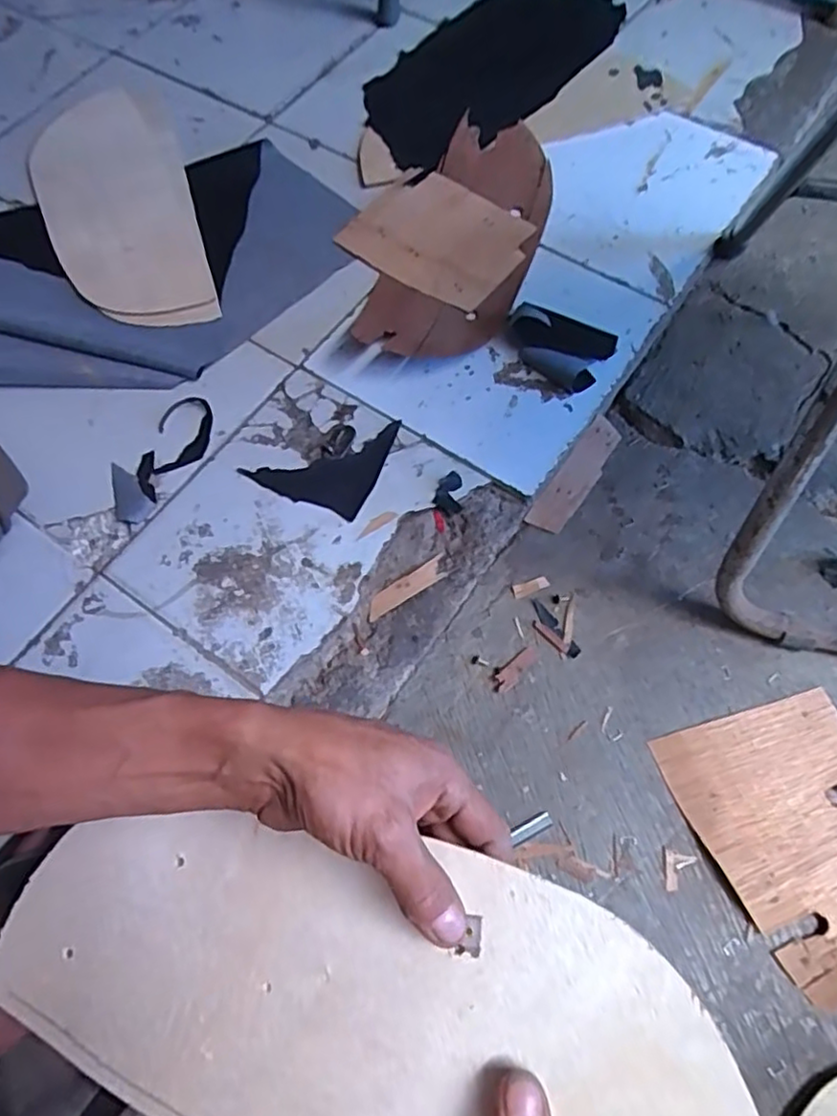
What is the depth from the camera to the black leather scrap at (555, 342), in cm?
70.7
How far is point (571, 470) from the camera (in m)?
0.665
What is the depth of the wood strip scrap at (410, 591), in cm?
62.3
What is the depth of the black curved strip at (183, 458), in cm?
67.8
